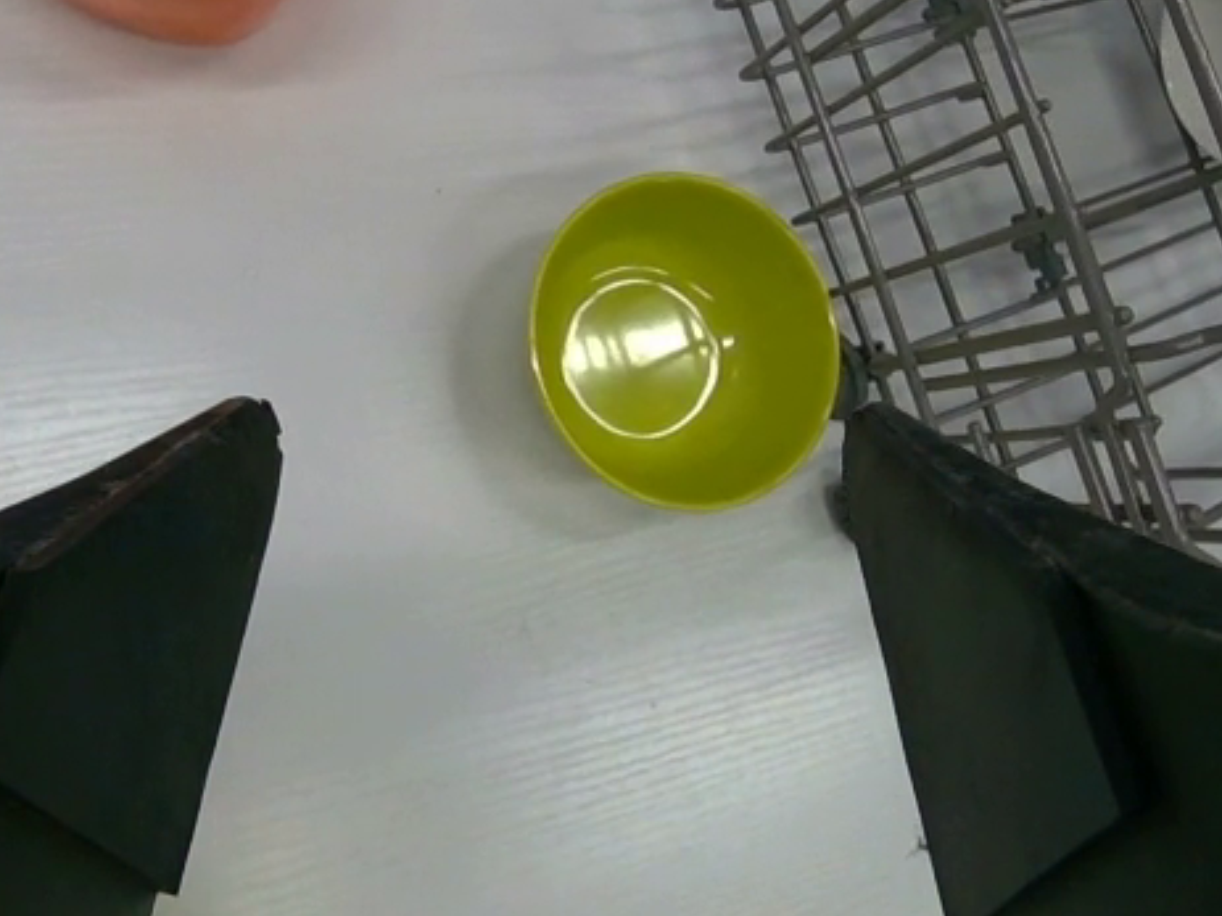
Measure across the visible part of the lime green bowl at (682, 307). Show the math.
Physical size ≈ 11.1 cm
Edge pixels: (684, 175), (684, 508)
Apparent size = 508 - 175 = 333 px
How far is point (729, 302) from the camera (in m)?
0.384
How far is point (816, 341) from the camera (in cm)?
36.2
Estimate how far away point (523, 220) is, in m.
0.376
